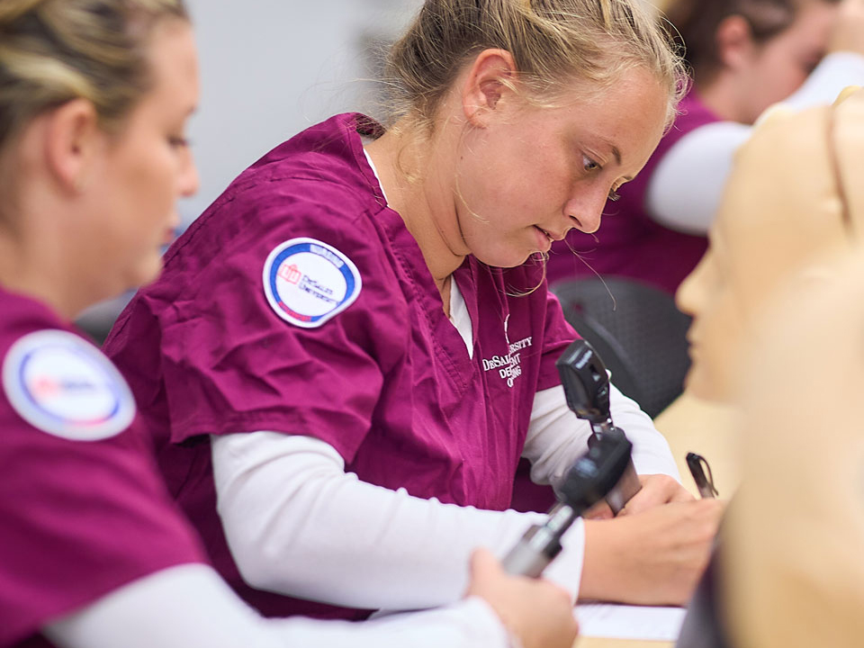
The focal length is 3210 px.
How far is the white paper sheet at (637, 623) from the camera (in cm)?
236.3
